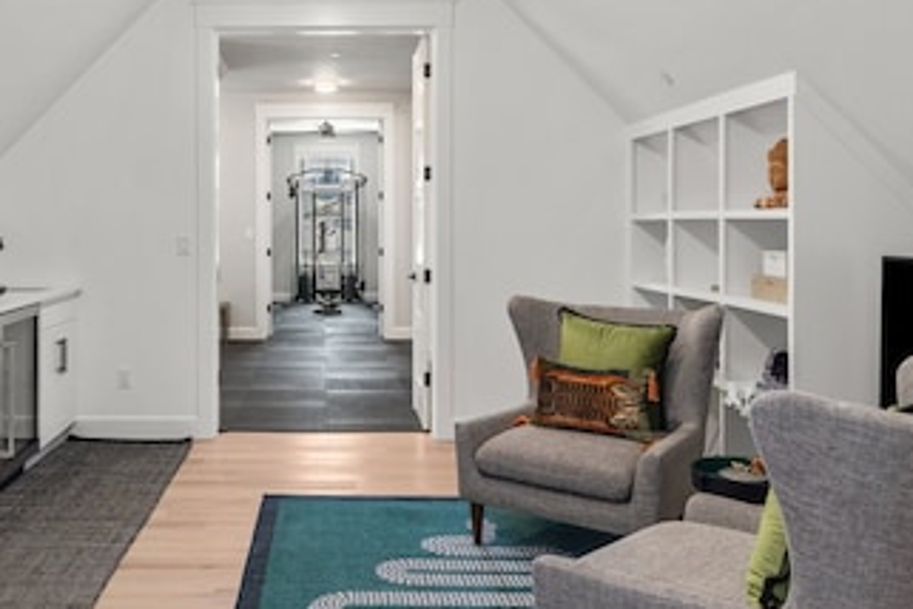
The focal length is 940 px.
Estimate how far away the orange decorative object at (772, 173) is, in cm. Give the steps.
Edge pixels: (777, 139), (773, 209)
Actual size ≈ 26.3 cm
Size in pixels = √((777 - 773)² + (209 - 139)²) = 70 px
Distance = focal length × actual size / size in pixels = 940 × 26.3 / 70 = 353.2 cm
